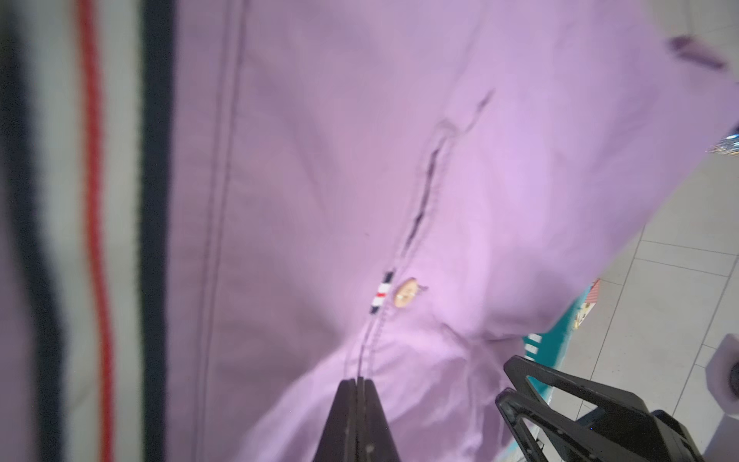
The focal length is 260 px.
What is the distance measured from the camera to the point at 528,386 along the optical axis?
184mm

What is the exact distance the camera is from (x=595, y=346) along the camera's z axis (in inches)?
24.94

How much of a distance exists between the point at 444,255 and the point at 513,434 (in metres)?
0.156

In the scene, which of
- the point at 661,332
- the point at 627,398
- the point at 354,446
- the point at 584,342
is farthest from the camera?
the point at 584,342

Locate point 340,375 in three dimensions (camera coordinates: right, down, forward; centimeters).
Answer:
(-1.3, 6.9, 13.4)

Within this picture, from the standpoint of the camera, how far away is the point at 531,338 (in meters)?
0.216

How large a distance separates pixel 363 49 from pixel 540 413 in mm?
221

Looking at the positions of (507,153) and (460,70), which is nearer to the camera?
(460,70)

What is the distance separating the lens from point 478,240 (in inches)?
5.06

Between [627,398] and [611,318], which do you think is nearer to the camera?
[627,398]

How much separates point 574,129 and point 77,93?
166 millimetres

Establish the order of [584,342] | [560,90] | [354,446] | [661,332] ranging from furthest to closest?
[584,342] → [661,332] → [560,90] → [354,446]

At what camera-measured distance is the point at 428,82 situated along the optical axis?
79 millimetres

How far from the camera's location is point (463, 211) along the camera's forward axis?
4.45 inches

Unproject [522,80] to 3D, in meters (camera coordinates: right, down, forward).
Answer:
(0.058, -0.053, 0.095)

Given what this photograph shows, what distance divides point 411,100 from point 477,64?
0.026 metres

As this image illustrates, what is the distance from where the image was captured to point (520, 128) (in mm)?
107

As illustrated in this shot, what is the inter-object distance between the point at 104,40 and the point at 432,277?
122 millimetres

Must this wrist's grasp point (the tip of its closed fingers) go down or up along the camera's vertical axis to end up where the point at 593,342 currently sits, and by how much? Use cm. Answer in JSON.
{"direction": "down", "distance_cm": 20.1}

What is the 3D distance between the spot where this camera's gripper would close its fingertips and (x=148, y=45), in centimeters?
10.4

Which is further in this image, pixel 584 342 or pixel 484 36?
pixel 584 342

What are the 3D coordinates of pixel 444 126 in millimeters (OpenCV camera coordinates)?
(27, -34, 88)

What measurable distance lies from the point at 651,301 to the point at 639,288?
29 millimetres

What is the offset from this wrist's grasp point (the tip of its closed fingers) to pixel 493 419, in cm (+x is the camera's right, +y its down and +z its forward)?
(9.5, 7.8, 9.6)

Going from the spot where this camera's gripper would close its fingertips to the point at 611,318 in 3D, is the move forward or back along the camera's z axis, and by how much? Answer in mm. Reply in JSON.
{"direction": "forward", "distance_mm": 519}

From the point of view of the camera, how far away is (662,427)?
0.507ft

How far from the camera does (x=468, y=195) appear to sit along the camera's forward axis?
0.111 metres
